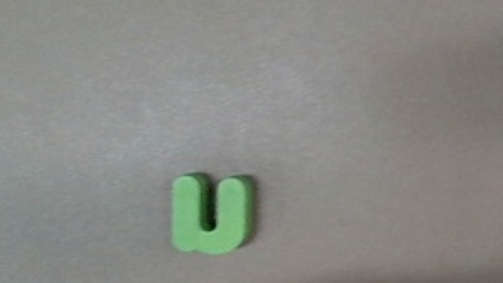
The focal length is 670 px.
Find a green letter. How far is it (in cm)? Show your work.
Pixel: (206, 220)
Endpoints: (171, 213), (254, 213)
Apparent span = 254 - 171 = 83 px
Actual span ≈ 2.6 cm
Distance from the camera = focal length · actual span / apparent span = 670 · 2.6 / 83 = 21.0 cm
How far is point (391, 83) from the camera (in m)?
0.203
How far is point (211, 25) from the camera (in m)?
0.208
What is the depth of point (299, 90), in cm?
20.7
